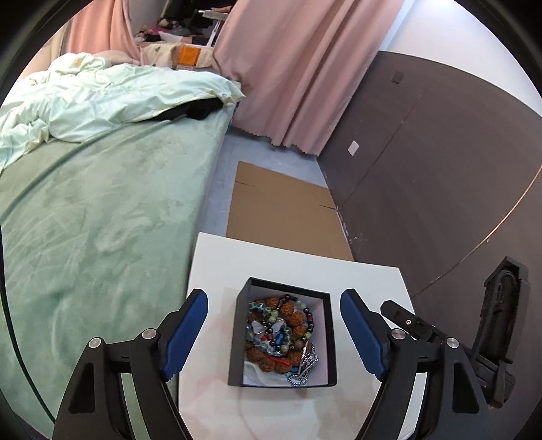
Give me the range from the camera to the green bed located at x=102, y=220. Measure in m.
Around 0.239 meters.
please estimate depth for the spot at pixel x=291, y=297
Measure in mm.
About 242 millimeters from the camera.
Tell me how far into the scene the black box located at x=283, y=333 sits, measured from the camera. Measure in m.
Estimated at 0.225 meters.
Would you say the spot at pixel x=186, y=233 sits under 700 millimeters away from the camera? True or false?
True.
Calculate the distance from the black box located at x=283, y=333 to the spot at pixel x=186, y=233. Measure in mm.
My estimate is 201 millimeters.
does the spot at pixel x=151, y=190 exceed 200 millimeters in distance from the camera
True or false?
True.
